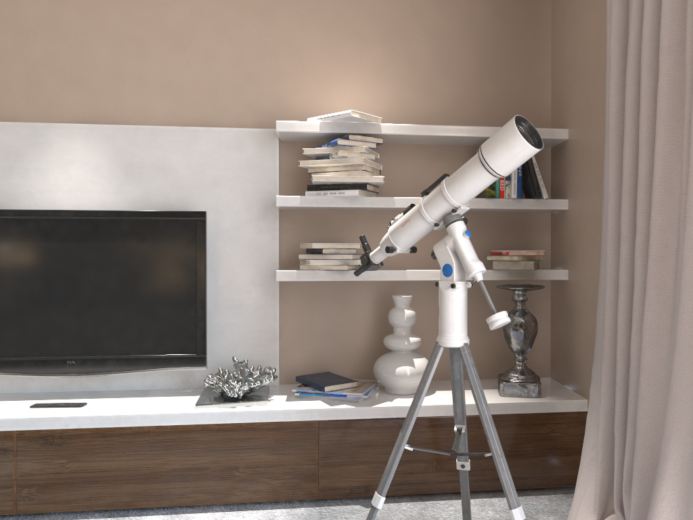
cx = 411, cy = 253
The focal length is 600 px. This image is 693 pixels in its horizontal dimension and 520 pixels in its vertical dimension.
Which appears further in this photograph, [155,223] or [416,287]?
[416,287]

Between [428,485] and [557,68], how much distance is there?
2.01m

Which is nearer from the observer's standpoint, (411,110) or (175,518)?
(175,518)

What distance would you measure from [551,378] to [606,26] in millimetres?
1649

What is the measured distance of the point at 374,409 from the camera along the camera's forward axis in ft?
7.99

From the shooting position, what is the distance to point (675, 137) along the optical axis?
1.64 meters

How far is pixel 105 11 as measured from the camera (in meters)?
2.72

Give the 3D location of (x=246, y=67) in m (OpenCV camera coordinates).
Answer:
(-0.78, -0.88, 2.80)

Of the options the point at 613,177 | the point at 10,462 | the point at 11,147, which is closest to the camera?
the point at 613,177

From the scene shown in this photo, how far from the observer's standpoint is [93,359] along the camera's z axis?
254 centimetres

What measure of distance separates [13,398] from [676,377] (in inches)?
103

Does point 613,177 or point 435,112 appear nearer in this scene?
point 613,177

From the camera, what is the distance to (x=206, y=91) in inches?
109

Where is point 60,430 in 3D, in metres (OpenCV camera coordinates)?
(-1.35, 0.68, 2.28)

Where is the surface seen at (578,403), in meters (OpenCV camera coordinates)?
(0.71, 0.64, 2.54)

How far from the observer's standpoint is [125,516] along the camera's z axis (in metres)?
2.29

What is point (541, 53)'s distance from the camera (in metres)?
2.98

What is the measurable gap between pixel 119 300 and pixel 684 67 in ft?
7.62

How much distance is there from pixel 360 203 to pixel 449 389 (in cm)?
94

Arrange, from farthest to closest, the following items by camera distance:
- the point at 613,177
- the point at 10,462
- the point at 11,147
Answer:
the point at 11,147 > the point at 10,462 > the point at 613,177

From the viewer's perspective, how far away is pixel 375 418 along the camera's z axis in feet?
7.99

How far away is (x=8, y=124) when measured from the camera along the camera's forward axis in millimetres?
2631

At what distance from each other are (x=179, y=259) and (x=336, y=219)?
727 mm
